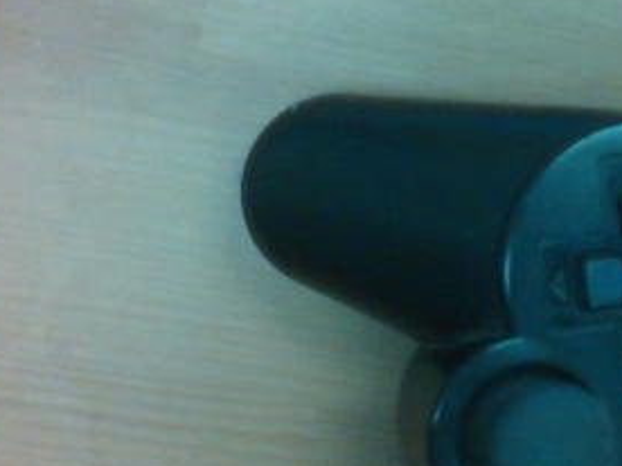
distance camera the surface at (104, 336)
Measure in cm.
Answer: Approximately 24.0 centimetres.
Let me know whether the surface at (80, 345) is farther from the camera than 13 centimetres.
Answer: Yes.
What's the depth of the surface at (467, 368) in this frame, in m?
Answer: Approximately 0.188 metres.
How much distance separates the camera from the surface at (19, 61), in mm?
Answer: Approximately 240 millimetres.
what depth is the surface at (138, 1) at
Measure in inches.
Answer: Approximately 9.4 inches.
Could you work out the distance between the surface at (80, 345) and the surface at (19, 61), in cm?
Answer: Approximately 4.9 centimetres.
